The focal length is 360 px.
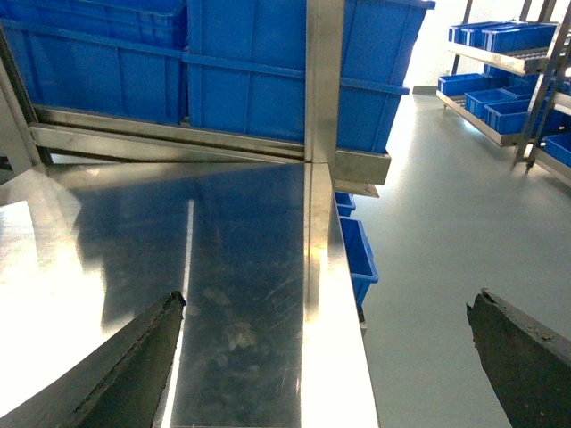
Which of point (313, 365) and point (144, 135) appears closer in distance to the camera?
point (313, 365)

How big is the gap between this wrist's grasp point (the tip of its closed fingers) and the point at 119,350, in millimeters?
52

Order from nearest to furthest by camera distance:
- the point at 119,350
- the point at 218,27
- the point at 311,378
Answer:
the point at 119,350 → the point at 311,378 → the point at 218,27

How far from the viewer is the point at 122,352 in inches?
3.02

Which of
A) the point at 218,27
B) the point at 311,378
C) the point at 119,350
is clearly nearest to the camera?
the point at 119,350

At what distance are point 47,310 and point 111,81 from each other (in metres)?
0.615

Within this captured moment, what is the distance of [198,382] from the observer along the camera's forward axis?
313 mm

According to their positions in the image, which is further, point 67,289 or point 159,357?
point 67,289

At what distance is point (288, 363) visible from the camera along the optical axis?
1.086 ft

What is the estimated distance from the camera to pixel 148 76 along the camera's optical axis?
80.6cm

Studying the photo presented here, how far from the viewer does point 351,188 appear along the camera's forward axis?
0.859 metres

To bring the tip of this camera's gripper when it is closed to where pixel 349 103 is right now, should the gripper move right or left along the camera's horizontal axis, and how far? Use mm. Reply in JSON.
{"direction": "right", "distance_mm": 117}

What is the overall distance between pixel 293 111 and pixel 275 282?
1.555 ft

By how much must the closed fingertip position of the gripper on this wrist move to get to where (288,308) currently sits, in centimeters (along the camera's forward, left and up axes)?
(29.2, 1.1, -7.2)

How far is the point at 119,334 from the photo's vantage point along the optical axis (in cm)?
8.2

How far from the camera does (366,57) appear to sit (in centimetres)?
72.5

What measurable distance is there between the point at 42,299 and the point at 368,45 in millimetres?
690

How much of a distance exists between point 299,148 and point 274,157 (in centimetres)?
6.1

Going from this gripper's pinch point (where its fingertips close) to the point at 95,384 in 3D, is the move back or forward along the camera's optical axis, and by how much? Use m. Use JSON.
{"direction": "back", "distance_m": 0.033}

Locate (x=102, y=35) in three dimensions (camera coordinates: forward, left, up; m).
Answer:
(0.767, 0.404, 0.401)

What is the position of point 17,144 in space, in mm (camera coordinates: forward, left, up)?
(739, 564, 159)

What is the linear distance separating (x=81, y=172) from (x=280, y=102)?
0.432m

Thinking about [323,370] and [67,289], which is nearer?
[323,370]

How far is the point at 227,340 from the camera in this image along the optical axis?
35.4cm

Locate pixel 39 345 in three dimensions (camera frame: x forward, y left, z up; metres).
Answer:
(0.344, 0.241, -0.119)

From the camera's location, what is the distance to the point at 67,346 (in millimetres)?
344

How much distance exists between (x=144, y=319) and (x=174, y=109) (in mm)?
847
